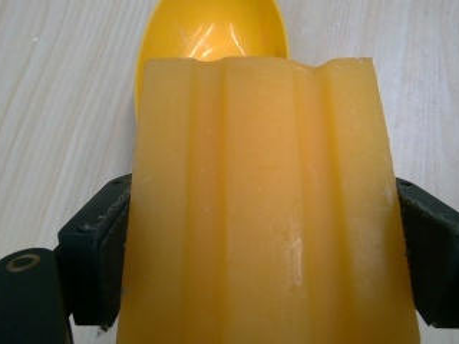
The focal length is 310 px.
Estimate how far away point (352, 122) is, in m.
0.080
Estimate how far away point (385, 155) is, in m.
0.078
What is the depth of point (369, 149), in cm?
7.8
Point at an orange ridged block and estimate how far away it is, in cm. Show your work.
Location: (266, 258)
Endpoints: (131, 200), (396, 200)
Apparent size = 396 - 131 = 265 px
Actual size ≈ 6.5 cm
Distance = focal length · actual size / apparent size = 310 · 6.5 / 265 = 7.6 cm
